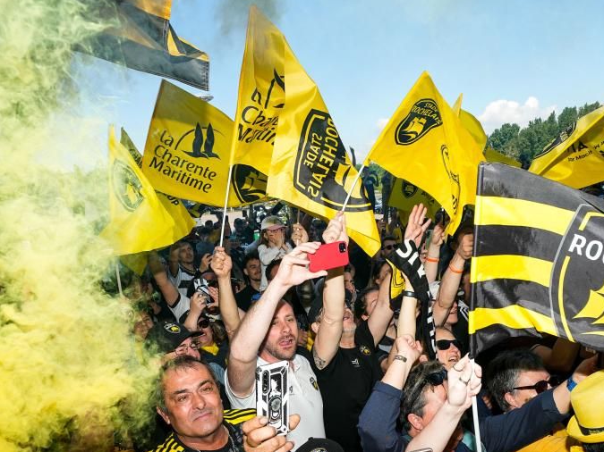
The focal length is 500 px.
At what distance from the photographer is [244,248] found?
16.8 meters

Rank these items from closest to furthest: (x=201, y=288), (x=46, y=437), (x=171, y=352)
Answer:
(x=46, y=437) → (x=171, y=352) → (x=201, y=288)

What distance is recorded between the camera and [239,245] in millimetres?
15910

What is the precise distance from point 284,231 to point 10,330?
743 centimetres

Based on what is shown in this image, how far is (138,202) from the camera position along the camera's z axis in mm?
4574

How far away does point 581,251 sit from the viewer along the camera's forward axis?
3006mm

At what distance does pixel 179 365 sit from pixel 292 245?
29.1 ft

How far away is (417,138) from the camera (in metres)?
4.97

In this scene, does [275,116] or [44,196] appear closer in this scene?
[44,196]

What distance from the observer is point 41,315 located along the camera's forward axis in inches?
106

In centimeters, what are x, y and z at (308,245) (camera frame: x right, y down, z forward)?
(3, 13, 347)

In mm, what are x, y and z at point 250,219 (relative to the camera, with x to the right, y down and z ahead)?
(-2743, -352, 25611)

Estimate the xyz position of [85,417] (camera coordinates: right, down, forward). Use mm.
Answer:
(-1232, 1088, 2744)

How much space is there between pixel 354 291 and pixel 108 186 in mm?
5027

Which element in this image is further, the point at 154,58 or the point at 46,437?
the point at 154,58

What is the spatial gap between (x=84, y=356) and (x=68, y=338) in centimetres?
15

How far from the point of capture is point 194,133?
256 inches

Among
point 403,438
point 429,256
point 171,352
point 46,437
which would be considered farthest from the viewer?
point 429,256

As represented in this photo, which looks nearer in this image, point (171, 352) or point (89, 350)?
point (89, 350)

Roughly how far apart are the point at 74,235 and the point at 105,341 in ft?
2.31

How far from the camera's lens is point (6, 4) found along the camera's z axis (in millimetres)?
2897

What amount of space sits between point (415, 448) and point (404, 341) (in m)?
0.77

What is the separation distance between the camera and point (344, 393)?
4.01m
